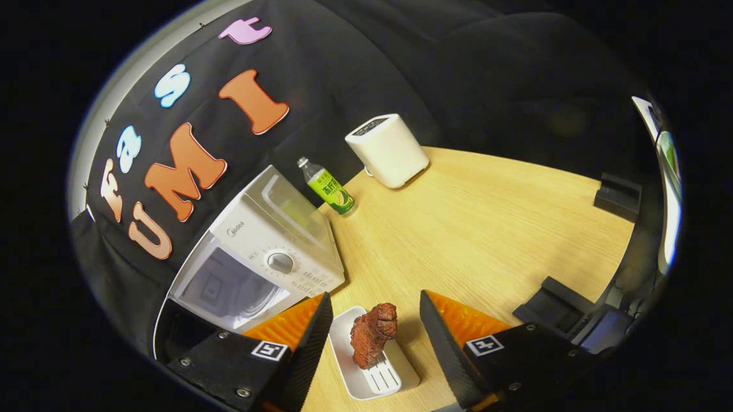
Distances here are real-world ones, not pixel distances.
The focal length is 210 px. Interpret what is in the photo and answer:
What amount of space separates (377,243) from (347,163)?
503 millimetres

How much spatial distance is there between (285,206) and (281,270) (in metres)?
0.140

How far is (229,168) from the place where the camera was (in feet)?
2.139

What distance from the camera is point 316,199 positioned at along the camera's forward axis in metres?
0.826

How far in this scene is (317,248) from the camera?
35.0cm

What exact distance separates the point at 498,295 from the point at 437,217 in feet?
0.695

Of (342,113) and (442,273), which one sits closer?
(442,273)

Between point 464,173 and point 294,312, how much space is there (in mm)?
436

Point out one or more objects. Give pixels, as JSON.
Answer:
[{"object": "white dish", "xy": [369, 380]}]

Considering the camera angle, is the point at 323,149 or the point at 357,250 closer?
the point at 357,250

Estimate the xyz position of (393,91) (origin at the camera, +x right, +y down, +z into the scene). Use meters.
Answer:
(0.117, -0.572, 0.767)

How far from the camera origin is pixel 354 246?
1.505 feet

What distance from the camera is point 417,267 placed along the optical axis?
1.040 feet

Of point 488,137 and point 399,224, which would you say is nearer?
point 399,224

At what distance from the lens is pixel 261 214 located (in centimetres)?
25.8

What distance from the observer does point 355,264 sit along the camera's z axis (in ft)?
1.345

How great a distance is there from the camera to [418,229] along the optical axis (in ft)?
1.259

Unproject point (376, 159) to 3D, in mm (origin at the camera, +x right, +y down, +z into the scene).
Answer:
(23, -121, 464)
